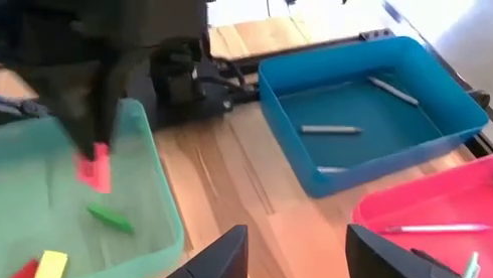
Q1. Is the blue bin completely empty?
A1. No, the blue bin contains several slender, light-coloured objects.

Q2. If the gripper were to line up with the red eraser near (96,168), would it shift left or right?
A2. left

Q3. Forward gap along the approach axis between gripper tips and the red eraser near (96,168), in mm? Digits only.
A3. 120

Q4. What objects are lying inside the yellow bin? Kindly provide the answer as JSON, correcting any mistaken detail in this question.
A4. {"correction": "No yellow bin is visible; the bins are blue, pink and pale green.", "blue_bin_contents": "slender, light-coloured, pen-like objects"}

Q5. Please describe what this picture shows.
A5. The picture shows a wooden surface with a blue bin, a pink bin and a pale green bin holding various small objects, while a blurred dark robotic gripper appears to hold a small pinkish-red item over the green bin and two dark gripper fingers are visible at the bottom edge.

